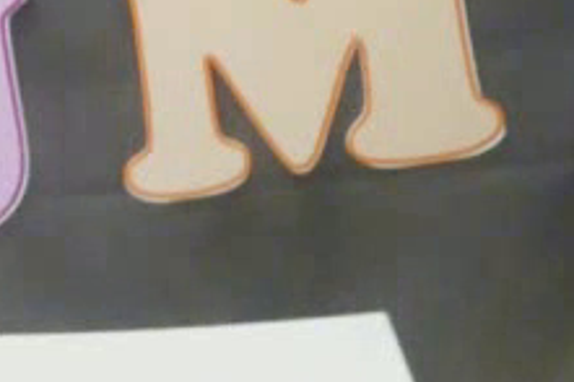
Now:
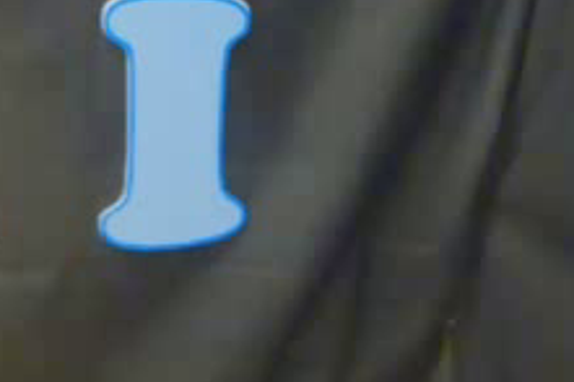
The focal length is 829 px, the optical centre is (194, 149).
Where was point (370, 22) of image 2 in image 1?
out of view
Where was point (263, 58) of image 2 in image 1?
out of view
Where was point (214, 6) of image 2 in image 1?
out of view
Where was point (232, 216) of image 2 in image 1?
out of view
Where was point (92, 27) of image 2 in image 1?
out of view
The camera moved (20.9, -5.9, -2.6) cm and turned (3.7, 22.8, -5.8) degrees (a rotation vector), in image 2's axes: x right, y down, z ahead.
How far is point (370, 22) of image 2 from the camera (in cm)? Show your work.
Match in image 1: out of view, so can't triangulate
Depth ≈ 94.9 cm
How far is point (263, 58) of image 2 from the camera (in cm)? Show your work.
Match in image 1: out of view, so can't triangulate
Depth ≈ 93.7 cm
